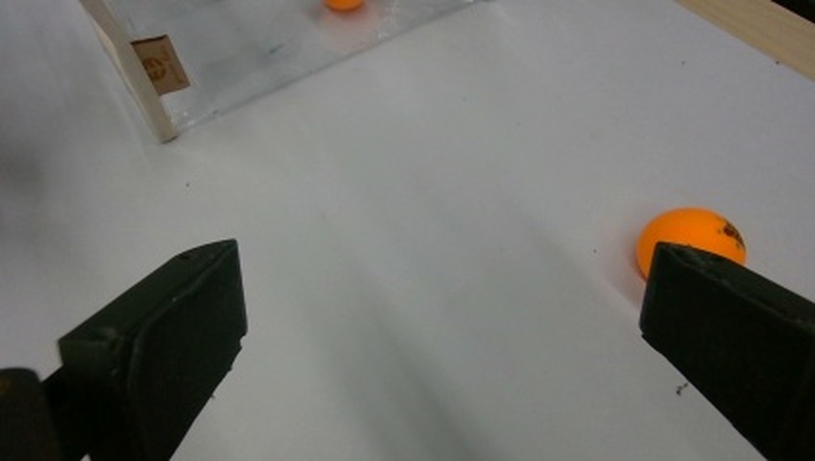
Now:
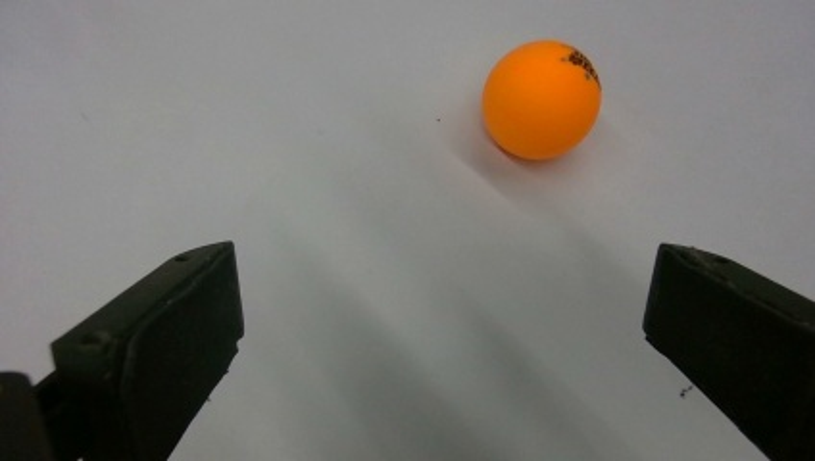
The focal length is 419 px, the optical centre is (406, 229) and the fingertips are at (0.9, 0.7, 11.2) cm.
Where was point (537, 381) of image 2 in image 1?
out of view
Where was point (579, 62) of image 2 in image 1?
[731, 234]
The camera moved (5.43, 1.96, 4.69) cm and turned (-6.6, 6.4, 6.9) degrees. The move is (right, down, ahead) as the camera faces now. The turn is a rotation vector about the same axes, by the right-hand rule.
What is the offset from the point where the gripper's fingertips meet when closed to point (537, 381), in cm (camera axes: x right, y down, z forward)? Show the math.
Same point in image 1: out of view, so can't triangulate
Depth by eye ≈ 12.7 cm
Right of the camera = (x − centre x) × depth / focal length = (537 − 406) × 12.7 / 419 = 4.0 cm
Down from the camera = (y − centre y) × depth / focal length = (381 − 229) × 12.7 / 419 = 4.6 cm
From the fingertips = (right, down, depth) − fingertips = (4.0, 4.6, 12.7) − (0.9, 0.7, 11.2) = (3.1, 3.9, 1.5) cm
If I closed now, would that point be between the fingertips? no
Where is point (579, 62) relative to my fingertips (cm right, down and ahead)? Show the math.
Same point in image 1: (731, 234)
Lens distortion: small
Without the rotation = (731, 234) rotated by (6.6, -6.4, -6.9) degrees = (660, 153)
Parallax in y = 153 − 62 = 91 px
Pixels from centre = 153 − 229 = -76 px
Depth = (focal length × move down − pixels from centre × move ahead) / parallax = (419 × 1.96 − (-76) × 4.69) / 91 = (821.24 − (-356.44)) / 91 = 1177.68 / 91 = 12.9 cm
Right of the camera = (x − centre x) × depth / focal length = (579 − 406) × 12.9 / 419 = 5.3 cm
Down from the camera = (y − centre y) × depth / focal length = (62 − 229) × 12.9 / 419 = -5.1 cm
From the fingertips = (right, down, depth) − fingertips = (5.3, -5.1, 12.9) − (0.9, 0.7, 11.2) = (4.4, -5.8, 1.7) cm
If I closed now, would that point be between the fingertips? no
